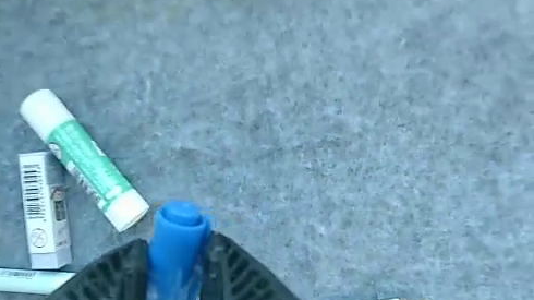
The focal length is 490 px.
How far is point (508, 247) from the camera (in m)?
0.21
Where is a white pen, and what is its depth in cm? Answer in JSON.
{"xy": [13, 279], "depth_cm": 26.8}
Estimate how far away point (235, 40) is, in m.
0.24
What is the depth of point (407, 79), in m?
0.22
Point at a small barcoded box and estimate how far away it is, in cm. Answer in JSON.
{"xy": [44, 208], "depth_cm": 25.3}
